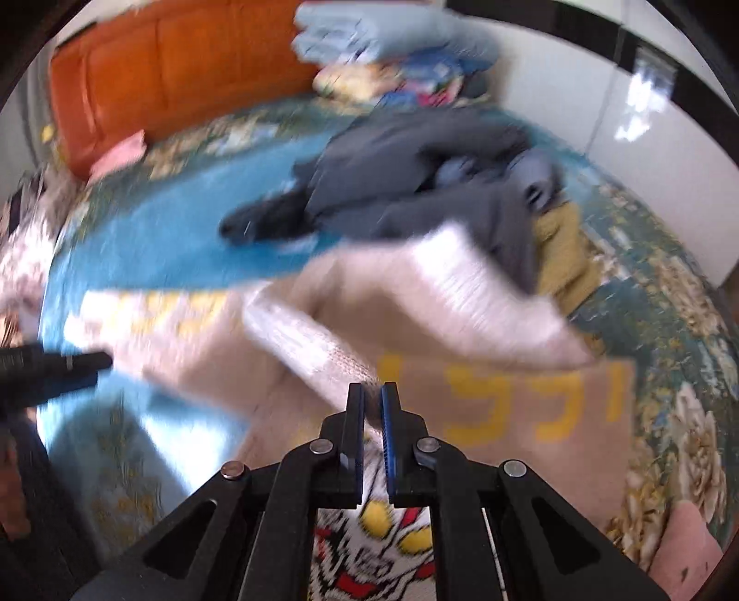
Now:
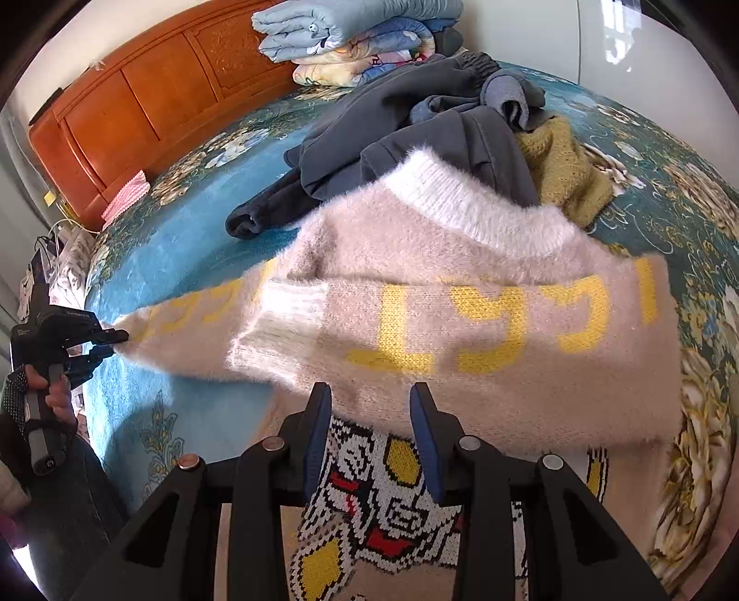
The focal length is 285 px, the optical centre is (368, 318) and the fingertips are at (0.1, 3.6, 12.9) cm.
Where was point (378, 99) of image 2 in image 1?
[415, 149]
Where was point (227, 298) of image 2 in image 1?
[208, 311]
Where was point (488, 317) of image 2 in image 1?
[475, 398]
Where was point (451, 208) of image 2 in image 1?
[468, 292]
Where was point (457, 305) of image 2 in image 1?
[450, 382]
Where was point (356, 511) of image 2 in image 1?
[326, 555]
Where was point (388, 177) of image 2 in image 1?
[416, 245]
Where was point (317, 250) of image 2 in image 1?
[320, 296]
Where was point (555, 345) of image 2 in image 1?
[530, 431]
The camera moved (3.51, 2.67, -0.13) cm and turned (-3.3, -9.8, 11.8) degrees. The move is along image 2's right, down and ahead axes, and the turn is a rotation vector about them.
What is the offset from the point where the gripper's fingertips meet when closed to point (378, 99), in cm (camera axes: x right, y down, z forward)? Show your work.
Same point in image 1: (415, 149)
Lens distortion: noticeable, but triangulation still works here
Without the rotation = (415, 149) rotated by (3.3, 9.8, -11.8) degrees = (429, 108)
Parallax in x = 429 - 378 = 51 px
Pixels from centre = 429 - 368 = 61 px
Depth = (focal length * move right - pixels from centre * move ahead) / parallax = (285 * 3.51 - 61 * (-0.13)) / 51 = (1000.35 - (-7.93)) / 51 = 1008.28 / 51 = 19.8 cm
Right of the camera ~ 0.9 cm
Down from the camera ~ -19.5 cm
Offset = (right, down, depth) - fingertips = (0.9, -19.5, 19.8) - (0.1, 3.6, 12.9) = (0.8, -23.1, 6.9) cm
Would the fingertips close on that exact spot? no
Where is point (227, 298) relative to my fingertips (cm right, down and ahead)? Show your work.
Same point in image 1: (208, 311)
Lens distortion: too large to triangulate
Depth ~ 26.9 cm
Right of the camera ~ -14.6 cm
Down from the camera ~ -2.1 cm
Offset = (right, down, depth) - fingertips = (-14.6, -2.1, 26.9) - (0.1, 3.6, 12.9) = (-14.7, -5.7, 14.0) cm
Would the fingertips close on that exact spot? no
